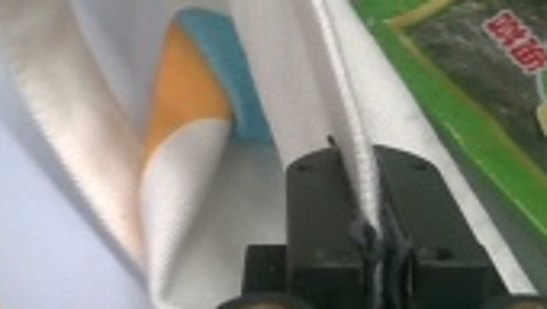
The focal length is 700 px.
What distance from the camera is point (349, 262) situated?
0.078m

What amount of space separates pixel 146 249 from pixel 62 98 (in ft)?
0.187

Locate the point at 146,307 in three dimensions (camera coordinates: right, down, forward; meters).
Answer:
(-0.035, 0.042, 0.194)

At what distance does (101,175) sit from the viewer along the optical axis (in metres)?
0.192

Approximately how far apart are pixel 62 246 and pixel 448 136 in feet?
0.375

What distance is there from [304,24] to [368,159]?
0.037 m

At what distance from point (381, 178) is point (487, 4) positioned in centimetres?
12.3

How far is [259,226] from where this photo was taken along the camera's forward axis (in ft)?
0.602

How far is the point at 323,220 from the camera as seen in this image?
0.087 m

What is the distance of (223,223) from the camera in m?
0.182

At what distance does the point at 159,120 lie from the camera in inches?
7.06

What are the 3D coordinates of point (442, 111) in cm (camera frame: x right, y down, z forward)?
(4.4, -1.1, 18.3)

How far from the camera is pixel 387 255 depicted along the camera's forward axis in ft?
0.275

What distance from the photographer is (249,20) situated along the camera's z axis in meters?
0.146

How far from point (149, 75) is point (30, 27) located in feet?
0.148

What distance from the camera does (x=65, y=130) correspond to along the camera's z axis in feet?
0.646

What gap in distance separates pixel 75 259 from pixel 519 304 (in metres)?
0.155

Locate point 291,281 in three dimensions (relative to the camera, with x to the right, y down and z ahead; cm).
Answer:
(0.2, 1.4, 7.9)
